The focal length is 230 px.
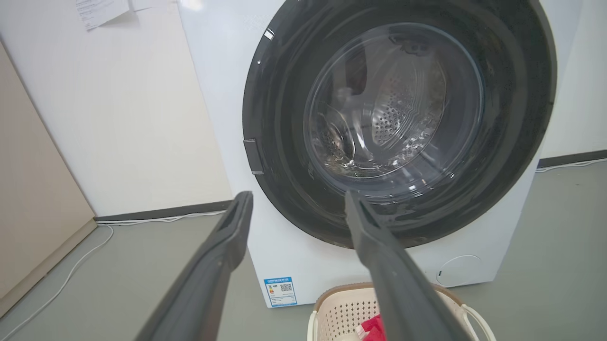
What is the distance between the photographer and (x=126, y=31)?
81.4 centimetres

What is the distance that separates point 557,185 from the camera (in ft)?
3.275

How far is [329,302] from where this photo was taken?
20.16 inches

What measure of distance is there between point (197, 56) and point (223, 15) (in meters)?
0.072

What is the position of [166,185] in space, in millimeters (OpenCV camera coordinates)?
(-683, 28, 1140)

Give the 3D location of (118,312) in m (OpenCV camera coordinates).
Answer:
(-0.584, 0.417, 0.699)

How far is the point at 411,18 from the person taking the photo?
0.333 metres

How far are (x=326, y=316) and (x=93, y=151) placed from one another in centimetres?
123.9

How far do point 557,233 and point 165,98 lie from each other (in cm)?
153.8

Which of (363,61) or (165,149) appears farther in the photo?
(165,149)

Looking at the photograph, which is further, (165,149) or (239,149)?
(165,149)

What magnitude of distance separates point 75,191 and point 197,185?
574 millimetres

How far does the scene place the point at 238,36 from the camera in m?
0.343

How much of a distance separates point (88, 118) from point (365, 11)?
1212 millimetres

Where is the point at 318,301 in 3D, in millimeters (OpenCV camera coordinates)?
(31, 259, 489)

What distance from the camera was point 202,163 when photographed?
108.2 cm

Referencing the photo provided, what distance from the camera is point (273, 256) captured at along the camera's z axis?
0.547 metres

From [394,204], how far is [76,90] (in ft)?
4.204

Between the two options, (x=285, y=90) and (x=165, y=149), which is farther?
(x=165, y=149)

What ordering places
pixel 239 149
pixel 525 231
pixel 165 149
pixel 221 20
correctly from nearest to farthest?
pixel 221 20
pixel 239 149
pixel 525 231
pixel 165 149

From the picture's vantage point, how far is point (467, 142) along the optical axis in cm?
43.9

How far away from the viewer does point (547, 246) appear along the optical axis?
0.705 meters

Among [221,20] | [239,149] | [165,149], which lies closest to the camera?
[221,20]
